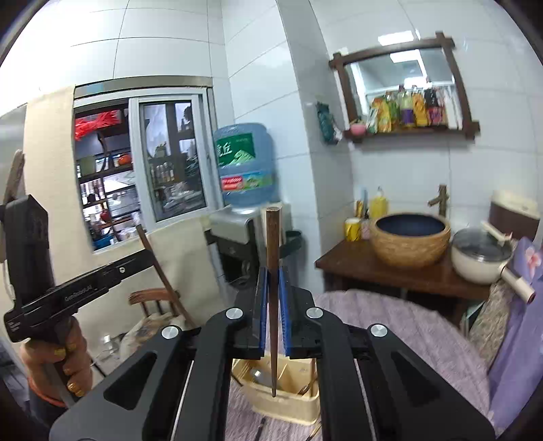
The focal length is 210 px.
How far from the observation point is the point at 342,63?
0.895 meters

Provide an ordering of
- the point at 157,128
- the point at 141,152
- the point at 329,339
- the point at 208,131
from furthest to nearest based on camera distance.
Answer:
1. the point at 208,131
2. the point at 157,128
3. the point at 141,152
4. the point at 329,339

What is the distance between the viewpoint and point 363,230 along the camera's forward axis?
1.040 metres

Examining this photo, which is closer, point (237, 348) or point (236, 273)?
point (237, 348)

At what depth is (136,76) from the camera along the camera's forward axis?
69.2cm

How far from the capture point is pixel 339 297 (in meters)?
0.623

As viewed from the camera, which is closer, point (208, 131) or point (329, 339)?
point (329, 339)

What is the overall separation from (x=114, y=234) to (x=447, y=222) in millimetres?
1569

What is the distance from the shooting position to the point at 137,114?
76.4cm

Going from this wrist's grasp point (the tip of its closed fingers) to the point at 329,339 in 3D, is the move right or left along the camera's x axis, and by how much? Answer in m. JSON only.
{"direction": "right", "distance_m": 0.018}

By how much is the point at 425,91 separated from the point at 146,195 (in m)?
1.394

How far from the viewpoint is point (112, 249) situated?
732 millimetres

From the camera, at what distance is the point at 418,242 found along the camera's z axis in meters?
0.597

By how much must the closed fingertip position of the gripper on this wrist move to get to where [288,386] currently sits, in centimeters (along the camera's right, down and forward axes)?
(2.9, 26.1, 15.4)

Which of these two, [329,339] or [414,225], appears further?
[414,225]

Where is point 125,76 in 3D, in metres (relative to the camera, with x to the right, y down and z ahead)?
(-0.720, -0.702, 0.651)

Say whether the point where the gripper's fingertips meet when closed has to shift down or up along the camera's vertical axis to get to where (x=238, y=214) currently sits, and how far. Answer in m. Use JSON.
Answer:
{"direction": "up", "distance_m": 0.057}

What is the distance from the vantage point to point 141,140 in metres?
0.815

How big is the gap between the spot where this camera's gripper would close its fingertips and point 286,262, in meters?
0.956

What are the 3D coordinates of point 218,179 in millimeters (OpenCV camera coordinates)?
(-299, -221, 1131)

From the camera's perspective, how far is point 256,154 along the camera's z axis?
34.48 inches

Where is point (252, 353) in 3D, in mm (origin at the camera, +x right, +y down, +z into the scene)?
(-7, 47, 62)

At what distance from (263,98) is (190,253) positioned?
878mm

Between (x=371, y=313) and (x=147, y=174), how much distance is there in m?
1.082

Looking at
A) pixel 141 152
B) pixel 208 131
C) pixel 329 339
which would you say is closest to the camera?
pixel 329 339

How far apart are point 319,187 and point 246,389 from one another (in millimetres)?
828

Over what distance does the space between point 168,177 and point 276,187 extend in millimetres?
570
